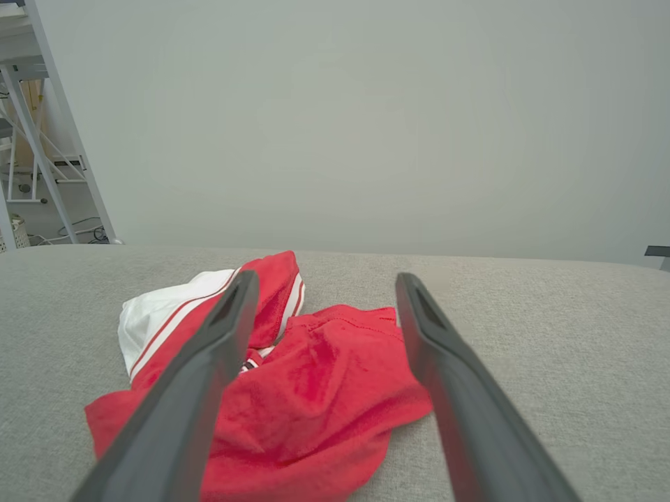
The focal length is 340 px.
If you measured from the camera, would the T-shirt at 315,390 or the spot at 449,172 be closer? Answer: the T-shirt at 315,390
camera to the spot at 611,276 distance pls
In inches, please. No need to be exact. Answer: 17 inches
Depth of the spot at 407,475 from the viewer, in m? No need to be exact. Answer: 0.21 metres
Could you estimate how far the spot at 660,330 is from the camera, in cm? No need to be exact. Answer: 32 centimetres
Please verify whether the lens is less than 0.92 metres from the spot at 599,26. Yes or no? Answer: yes
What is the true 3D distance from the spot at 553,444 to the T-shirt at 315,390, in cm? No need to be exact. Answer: 16 centimetres
